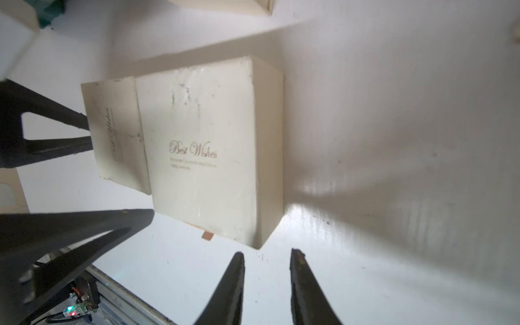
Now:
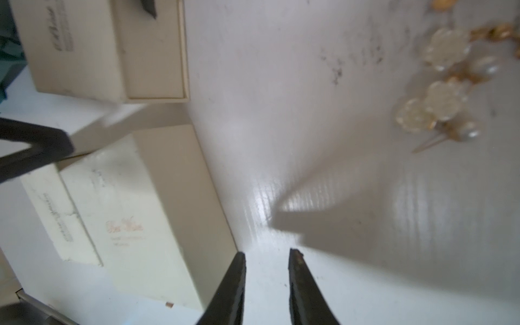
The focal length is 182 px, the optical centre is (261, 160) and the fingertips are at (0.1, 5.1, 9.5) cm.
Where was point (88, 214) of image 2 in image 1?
[153, 129]
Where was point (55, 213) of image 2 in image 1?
[112, 130]
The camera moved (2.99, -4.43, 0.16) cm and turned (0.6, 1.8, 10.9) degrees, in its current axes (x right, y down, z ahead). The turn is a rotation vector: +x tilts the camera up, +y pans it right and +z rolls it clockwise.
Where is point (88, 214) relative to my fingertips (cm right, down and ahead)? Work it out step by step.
In image 1: (153, 129)
Lens distortion: small, but non-square pixels can throw off triangulation
Estimated depth ≈ 11.7 cm
Right of the camera ≈ -11.1 cm
Down from the camera ≈ 3.2 cm
From the fingertips = (right, down, depth) - fingertips = (-11.1, 3.2, 11.7) - (0.1, 5.1, 9.5) = (-11.2, -1.9, 2.2) cm
Between the fingers? no
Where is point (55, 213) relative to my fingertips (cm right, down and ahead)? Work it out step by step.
In image 1: (112, 130)
Lens distortion: small, but non-square pixels can throw off triangulation
Estimated depth ≈ 14.2 cm
Right of the camera ≈ -16.1 cm
Down from the camera ≈ 3.8 cm
From the fingertips = (right, down, depth) - fingertips = (-16.1, 3.8, 14.2) - (0.1, 5.1, 9.5) = (-16.2, -1.3, 4.7) cm
Between the fingers? no
